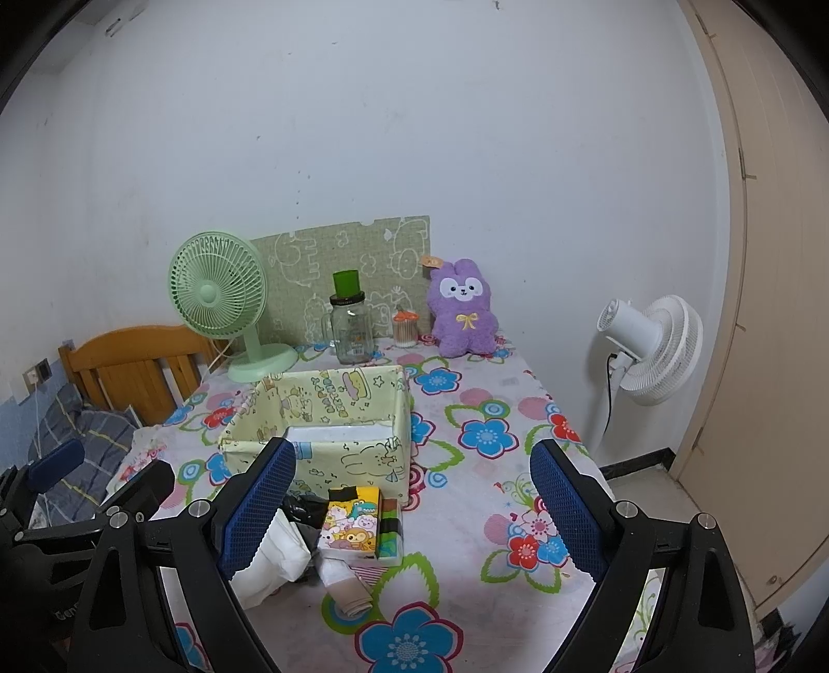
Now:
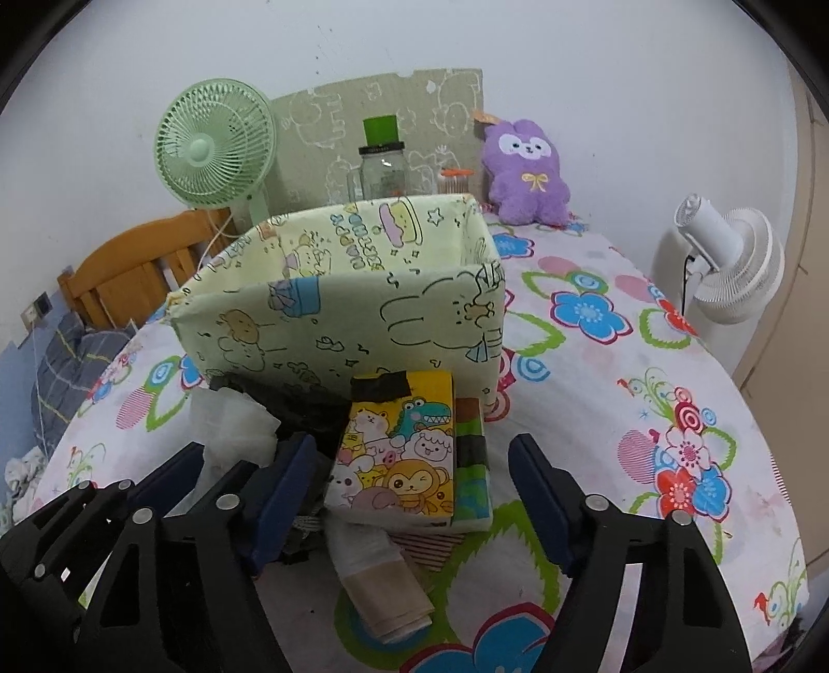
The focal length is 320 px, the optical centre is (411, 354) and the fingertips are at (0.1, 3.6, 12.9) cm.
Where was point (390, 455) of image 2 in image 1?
[347, 525]
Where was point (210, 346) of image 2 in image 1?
[246, 467]
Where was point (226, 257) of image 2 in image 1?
[246, 407]
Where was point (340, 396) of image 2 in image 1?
[322, 498]
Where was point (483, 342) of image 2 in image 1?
[393, 473]
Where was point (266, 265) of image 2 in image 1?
[269, 408]
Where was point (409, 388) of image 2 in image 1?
[357, 495]
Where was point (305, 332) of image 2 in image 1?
[304, 466]
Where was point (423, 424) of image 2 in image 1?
[363, 512]
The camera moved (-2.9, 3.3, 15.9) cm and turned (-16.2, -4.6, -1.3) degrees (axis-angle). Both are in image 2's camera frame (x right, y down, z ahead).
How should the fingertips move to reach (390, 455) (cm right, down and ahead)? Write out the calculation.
Match in image 1: (347, 525)
Lens distortion: too large to triangulate
Estimated depth: about 12.6 cm
Right of the camera = (x - centre x) * depth / focal length = (390 - 411) * 12.6 / 320 = -0.8 cm
Down from the camera = (y - centre y) * depth / focal length = (455 - 354) * 12.6 / 320 = 4.0 cm
From the fingertips = (right, down, depth) - fingertips = (-0.8, 4.0, 12.6) - (0.1, 3.6, 12.9) = (-0.9, 0.4, -0.3) cm
If I closed now, would that point be between the fingertips? yes
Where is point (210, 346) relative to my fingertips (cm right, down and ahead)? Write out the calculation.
Match in image 1: (246, 467)
Lens distortion: too large to triangulate
Estimated depth: about 16.4 cm
Right of the camera: about -12.1 cm
Down from the camera: about -0.5 cm
From the fingertips = (right, down, depth) - fingertips = (-12.1, -0.5, 16.4) - (0.1, 3.6, 12.9) = (-12.2, -4.1, 3.5) cm
If I closed now, would that point be between the fingertips? no
